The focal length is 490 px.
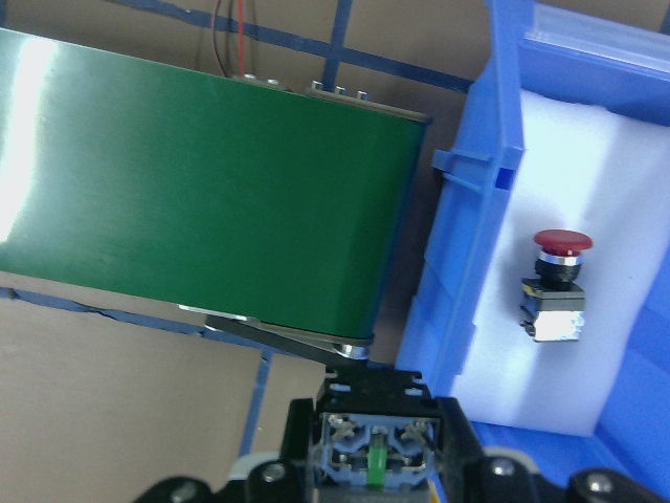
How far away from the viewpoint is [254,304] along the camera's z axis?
1.066ft

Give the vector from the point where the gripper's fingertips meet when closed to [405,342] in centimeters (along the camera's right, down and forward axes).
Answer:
(4.4, 1.6, 23.5)

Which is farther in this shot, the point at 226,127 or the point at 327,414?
the point at 226,127

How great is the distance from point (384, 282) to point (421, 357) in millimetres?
59

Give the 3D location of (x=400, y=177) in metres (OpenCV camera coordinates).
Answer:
(0.040, -0.047, 0.309)

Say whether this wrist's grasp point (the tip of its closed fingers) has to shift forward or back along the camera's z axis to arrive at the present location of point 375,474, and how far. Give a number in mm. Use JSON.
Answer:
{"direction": "back", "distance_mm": 18}

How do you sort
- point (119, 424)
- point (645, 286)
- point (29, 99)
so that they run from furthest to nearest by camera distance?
point (119, 424)
point (645, 286)
point (29, 99)

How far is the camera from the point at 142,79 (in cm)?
29.0

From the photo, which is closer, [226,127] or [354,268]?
[226,127]

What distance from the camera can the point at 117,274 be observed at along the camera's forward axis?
318 millimetres

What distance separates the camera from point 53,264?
315 millimetres

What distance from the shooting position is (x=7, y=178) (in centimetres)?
30.2

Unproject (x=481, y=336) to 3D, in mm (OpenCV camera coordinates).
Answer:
(113, 67, 382)

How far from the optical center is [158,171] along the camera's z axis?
30.4cm

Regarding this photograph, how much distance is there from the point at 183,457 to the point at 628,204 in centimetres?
42.4

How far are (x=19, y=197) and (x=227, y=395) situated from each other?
0.22 m

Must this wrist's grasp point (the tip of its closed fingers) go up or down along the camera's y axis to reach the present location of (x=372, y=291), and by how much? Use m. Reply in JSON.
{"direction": "up", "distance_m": 0.030}

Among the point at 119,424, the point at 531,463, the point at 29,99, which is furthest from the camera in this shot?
the point at 119,424

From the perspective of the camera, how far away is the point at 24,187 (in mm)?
303

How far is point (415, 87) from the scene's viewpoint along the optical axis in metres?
0.36

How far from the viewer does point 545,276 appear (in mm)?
346

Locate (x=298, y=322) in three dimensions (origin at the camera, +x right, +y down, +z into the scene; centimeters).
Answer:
(-2.6, 4.8, 32.9)

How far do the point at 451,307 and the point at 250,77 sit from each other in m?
0.22

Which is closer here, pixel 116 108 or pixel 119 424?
pixel 116 108

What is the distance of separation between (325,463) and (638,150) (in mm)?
333

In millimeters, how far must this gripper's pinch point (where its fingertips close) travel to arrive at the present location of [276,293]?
175

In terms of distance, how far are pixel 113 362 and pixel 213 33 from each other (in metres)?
0.28
